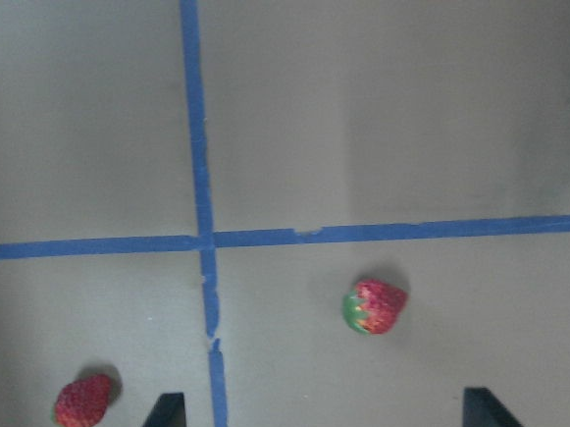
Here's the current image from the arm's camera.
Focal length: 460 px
Does the strawberry at 371,308 lie closer than 7 centimeters to the tips of the claw? Write 1 for yes and 0 for no.
0

